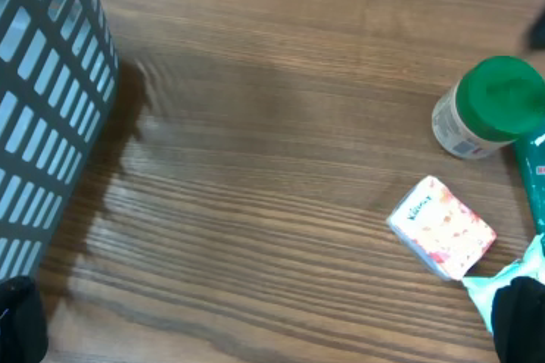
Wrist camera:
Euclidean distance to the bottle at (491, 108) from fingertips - 32.3 cm.
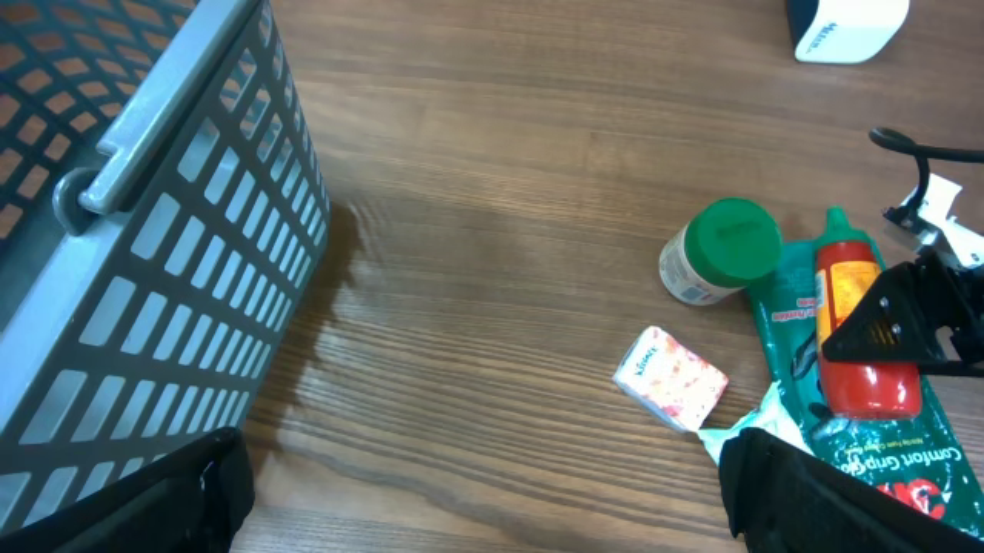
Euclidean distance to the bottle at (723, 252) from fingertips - 32.5 cm.
